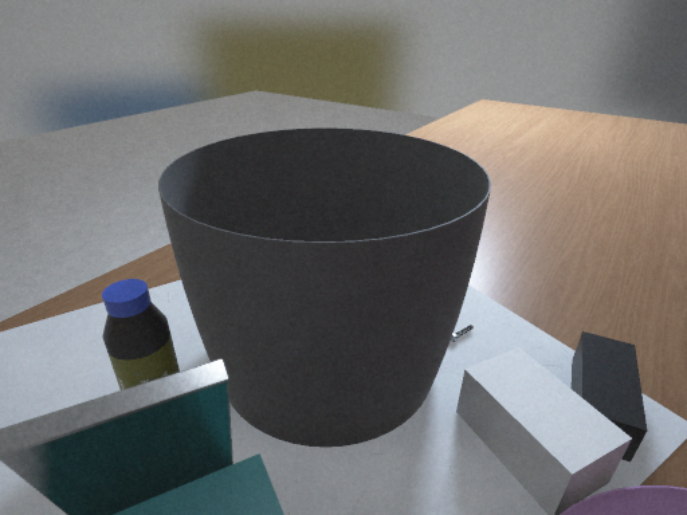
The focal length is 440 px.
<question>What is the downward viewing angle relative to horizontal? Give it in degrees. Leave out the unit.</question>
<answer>30</answer>
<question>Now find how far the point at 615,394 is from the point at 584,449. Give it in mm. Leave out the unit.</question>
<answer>81</answer>
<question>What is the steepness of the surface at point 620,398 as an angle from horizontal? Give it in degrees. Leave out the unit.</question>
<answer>0</answer>
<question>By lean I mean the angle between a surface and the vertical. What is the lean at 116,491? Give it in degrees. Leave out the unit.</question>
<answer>19</answer>
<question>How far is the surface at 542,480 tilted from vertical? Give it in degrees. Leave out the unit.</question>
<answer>0</answer>
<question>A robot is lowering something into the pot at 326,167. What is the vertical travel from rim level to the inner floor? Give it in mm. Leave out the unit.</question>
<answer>184</answer>
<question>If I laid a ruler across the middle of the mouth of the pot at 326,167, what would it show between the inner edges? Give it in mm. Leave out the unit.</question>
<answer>233</answer>
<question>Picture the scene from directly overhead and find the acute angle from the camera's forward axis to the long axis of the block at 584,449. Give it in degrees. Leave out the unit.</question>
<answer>27</answer>
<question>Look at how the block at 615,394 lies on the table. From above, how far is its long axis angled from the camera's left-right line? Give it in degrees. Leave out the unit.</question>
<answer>65</answer>
